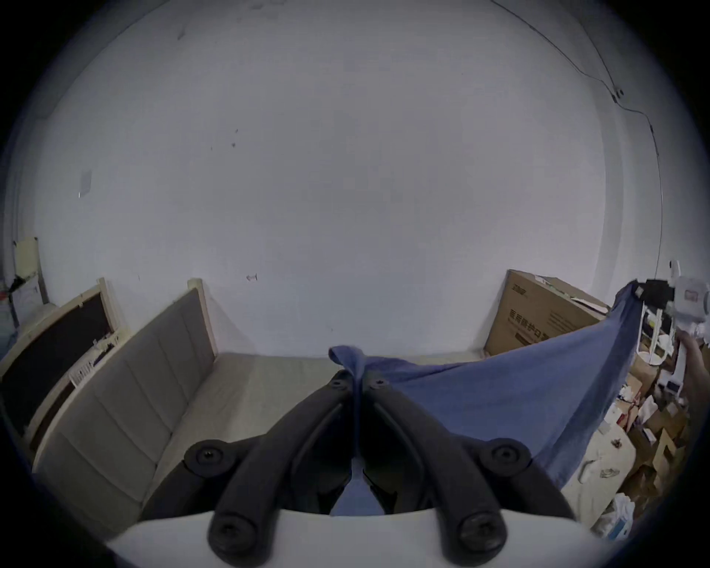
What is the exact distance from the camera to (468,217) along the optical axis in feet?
2.676

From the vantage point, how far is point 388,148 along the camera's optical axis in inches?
27.22

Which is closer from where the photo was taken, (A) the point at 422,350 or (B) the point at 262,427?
(B) the point at 262,427

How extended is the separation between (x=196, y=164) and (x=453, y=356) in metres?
1.537

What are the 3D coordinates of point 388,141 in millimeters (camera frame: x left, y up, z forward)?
(-126, 550, 681)

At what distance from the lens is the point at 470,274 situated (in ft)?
3.005

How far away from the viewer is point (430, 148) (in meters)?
0.698

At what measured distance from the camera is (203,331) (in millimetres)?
777

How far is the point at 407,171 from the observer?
729mm

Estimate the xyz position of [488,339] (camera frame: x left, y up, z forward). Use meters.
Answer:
(-0.798, -0.327, 1.070)

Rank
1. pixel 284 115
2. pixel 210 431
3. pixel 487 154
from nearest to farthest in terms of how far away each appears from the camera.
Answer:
pixel 210 431
pixel 284 115
pixel 487 154

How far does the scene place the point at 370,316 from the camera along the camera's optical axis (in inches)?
36.68

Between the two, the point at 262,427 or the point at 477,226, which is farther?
the point at 477,226

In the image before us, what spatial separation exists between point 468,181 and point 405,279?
52.4cm

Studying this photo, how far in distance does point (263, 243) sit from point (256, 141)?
0.415 meters

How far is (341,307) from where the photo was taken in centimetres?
90.1

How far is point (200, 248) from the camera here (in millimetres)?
735

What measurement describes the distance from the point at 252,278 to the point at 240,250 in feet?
0.418

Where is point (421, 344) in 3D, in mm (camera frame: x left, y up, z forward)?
(-338, -306, 1021)

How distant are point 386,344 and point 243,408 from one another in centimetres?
69.7

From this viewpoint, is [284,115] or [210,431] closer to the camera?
[210,431]

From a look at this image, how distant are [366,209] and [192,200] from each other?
2.407ft

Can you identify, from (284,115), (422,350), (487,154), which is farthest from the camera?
(422,350)
